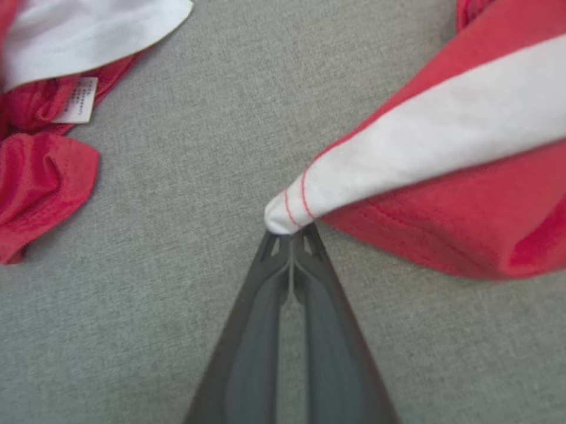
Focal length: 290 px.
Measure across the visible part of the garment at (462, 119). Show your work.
True size: about 8.1 cm
Opposite edges: (462, 30), (462, 275)
Apparent size = 275 - 30 = 245 px
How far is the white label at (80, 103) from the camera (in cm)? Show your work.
True size: about 2.7 cm
Opposite edges: (69, 122), (97, 78)
Apparent size = sqrt((97 - 69)^2 + (122 - 78)^2) = 52 px
Distance = focal length * true size / apparent size = 290 * 2.7 / 52 = 15.1 cm
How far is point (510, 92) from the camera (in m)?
0.070
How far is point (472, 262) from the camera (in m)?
0.095
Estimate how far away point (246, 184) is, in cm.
12.7
